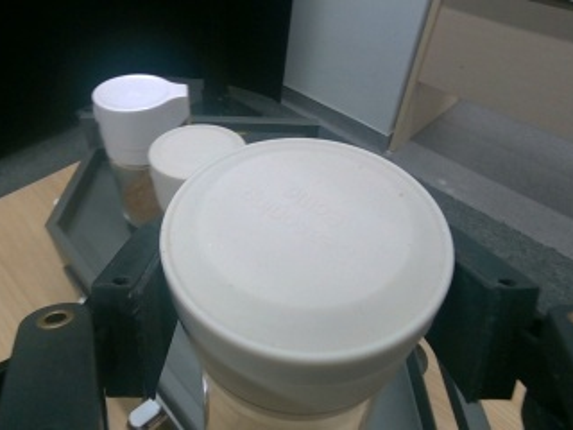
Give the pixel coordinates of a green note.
Not in the image
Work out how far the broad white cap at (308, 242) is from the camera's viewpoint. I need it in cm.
8
